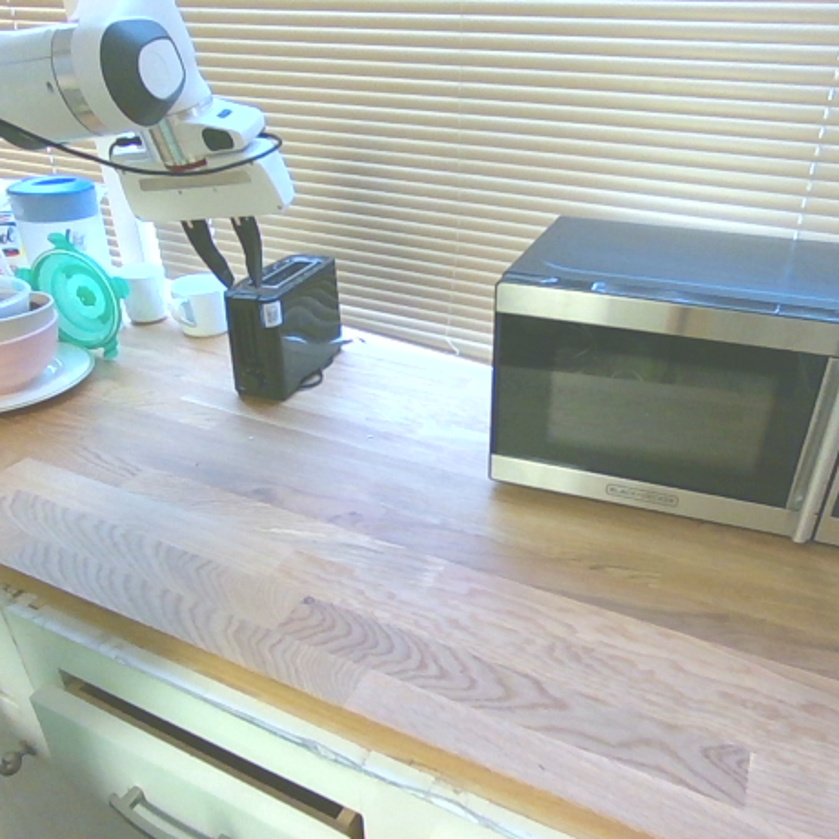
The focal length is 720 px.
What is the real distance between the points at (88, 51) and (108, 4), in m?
0.056
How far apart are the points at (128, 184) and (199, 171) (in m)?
0.092
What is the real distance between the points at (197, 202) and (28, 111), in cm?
19.4
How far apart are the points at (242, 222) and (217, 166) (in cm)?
6.8
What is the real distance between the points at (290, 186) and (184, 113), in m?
0.123
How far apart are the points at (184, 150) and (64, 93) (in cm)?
13.4
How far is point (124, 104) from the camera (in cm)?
62.8
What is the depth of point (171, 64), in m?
0.661
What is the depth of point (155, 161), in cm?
78.5
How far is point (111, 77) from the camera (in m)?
0.611
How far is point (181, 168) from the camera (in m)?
0.770
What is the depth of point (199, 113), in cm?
73.4
